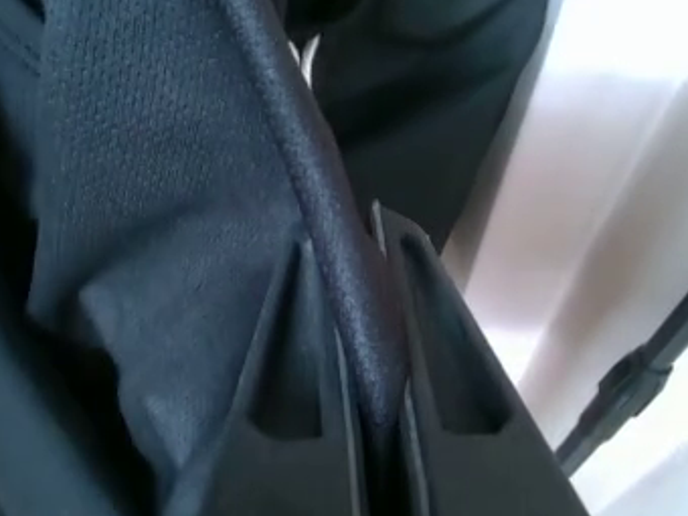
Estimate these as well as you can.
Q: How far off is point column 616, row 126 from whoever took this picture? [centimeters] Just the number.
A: 56.6
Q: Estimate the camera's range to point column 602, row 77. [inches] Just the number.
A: 21.1
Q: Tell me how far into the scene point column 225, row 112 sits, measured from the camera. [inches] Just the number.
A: 4.9
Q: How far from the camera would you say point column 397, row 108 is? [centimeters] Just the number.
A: 51.2
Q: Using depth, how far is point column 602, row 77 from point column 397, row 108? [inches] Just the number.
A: 6.6
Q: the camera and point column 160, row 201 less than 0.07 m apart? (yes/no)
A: No.
